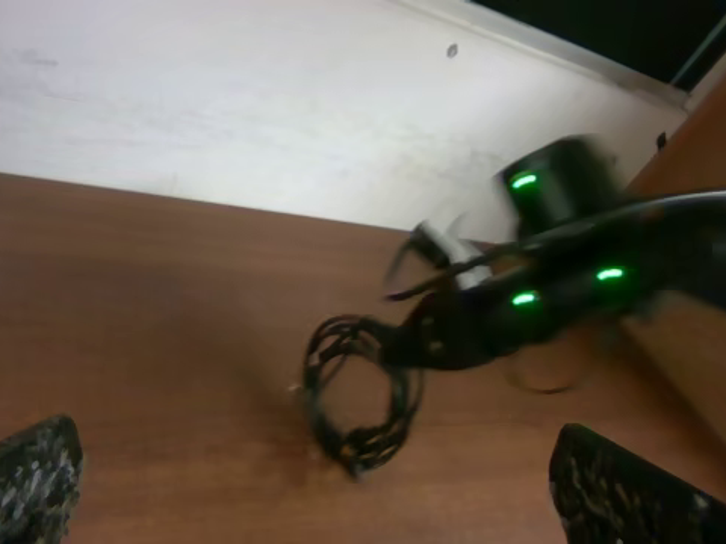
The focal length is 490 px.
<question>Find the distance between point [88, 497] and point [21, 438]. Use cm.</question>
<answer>41.8 cm</answer>
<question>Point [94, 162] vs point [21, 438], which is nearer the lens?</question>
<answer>point [21, 438]</answer>
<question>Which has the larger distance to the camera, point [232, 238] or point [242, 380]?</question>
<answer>point [232, 238]</answer>
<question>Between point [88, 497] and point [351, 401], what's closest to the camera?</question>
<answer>point [88, 497]</answer>
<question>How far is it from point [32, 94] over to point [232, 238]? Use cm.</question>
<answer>31.4 cm</answer>
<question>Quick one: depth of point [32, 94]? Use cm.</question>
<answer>57.6 cm</answer>
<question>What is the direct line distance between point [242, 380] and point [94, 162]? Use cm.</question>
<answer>38.2 cm</answer>
